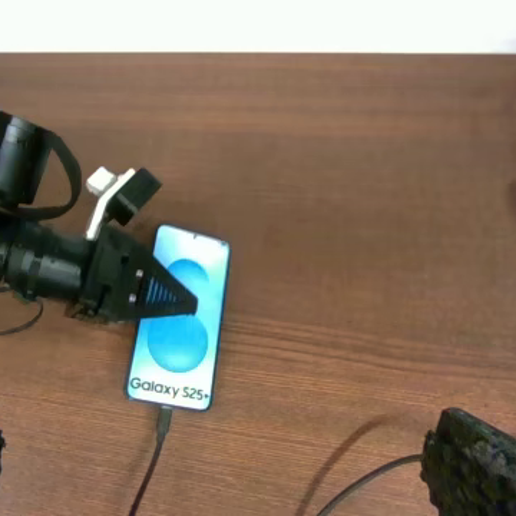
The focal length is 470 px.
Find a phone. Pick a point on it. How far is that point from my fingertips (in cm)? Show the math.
Where the fingertips would meet: at (215, 427), depth ~ 9.5 cm
Phone: at (174, 356), depth ~ 40.1 cm
Ahead = object depth - fingertip depth = 40.1 - 9.5 = 30.6 cm
Right of the fingertips ~ -3.6 cm
Down from the fingertips ~ 5.1 cm
Distance = sqrt(ahead**2 + right**2 + down**2) = sqrt(30.6**2 + (-3.6)**2 + 5.1**2) = 31.2 cm
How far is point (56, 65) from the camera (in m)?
0.668
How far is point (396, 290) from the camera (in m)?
0.433
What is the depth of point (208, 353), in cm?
40.9
